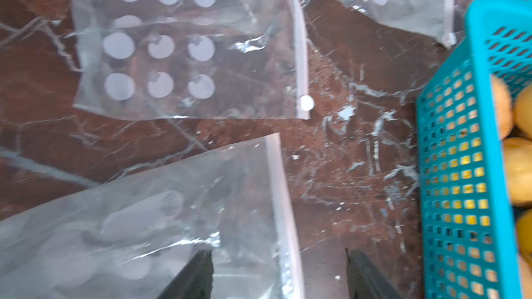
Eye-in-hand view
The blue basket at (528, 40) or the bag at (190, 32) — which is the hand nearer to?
The bag

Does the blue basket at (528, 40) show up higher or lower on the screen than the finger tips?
Higher

